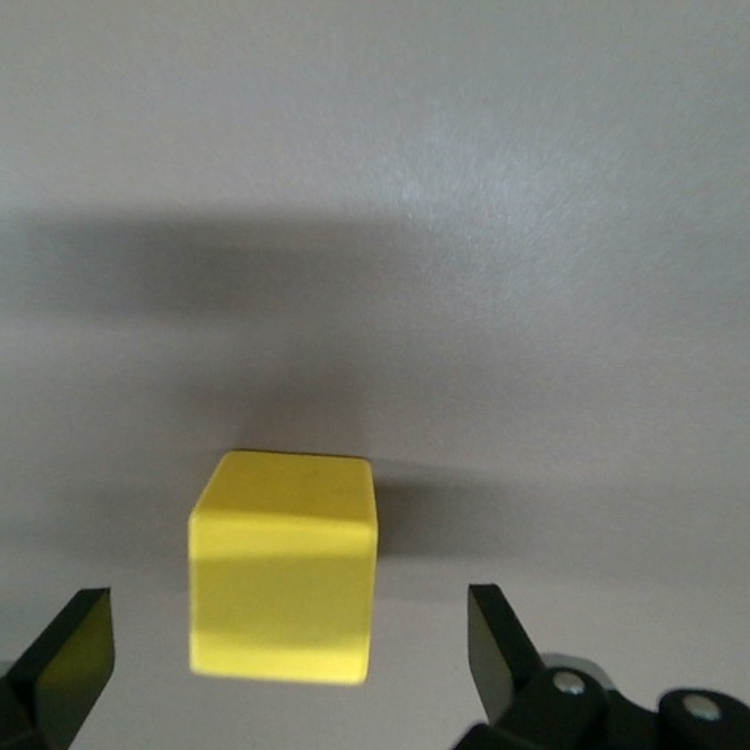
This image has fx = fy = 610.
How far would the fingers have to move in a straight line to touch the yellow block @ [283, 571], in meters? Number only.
0.007
